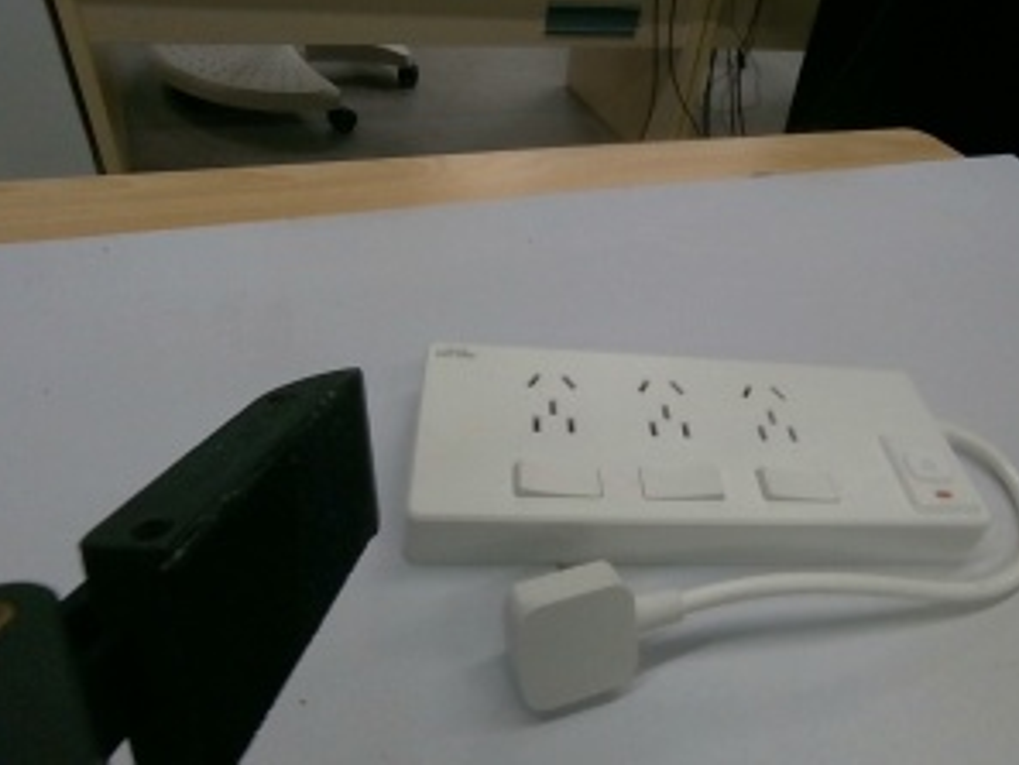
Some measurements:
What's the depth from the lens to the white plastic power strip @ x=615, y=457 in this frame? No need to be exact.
Close to 26 centimetres.
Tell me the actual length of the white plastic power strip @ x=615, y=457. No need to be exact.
21 centimetres.
